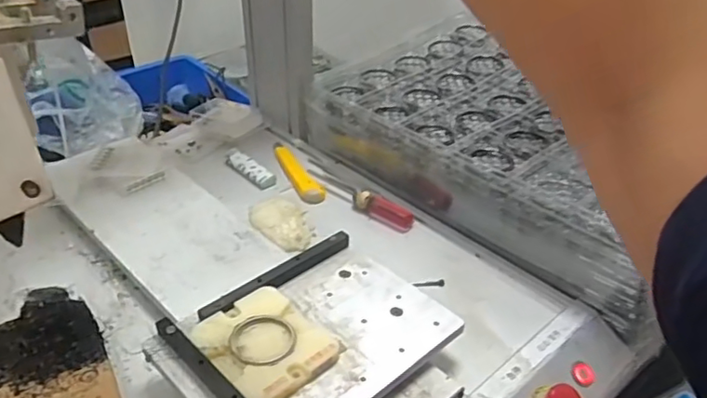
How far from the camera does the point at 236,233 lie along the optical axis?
570 millimetres

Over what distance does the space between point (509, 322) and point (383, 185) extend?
0.231 meters

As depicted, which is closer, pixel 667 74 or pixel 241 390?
pixel 667 74

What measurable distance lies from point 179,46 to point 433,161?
0.855 metres

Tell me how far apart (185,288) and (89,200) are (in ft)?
0.566

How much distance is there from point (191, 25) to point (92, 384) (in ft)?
3.344

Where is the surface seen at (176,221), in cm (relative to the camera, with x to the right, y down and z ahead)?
(-17.6, 2.4, 58.5)

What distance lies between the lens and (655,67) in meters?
0.244

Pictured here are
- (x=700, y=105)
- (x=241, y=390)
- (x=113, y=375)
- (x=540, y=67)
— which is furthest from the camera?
(x=113, y=375)

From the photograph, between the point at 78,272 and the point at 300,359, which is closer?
the point at 300,359

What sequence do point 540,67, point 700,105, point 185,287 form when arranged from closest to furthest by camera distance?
point 700,105
point 540,67
point 185,287

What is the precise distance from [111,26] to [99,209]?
1.824ft

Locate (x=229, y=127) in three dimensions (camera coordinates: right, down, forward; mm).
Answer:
(-155, -86, 748)

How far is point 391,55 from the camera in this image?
2.598ft

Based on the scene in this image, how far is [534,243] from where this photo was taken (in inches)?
21.90

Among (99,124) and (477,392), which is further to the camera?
(99,124)

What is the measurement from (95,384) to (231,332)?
111mm

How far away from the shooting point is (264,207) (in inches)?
25.08

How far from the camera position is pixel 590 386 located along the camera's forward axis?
18.71 inches

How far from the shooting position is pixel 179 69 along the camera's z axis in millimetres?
1156

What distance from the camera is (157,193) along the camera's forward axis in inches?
24.38

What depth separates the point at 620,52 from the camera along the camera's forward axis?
250mm

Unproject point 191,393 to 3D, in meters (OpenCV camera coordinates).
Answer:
(-0.111, 0.133, 0.394)
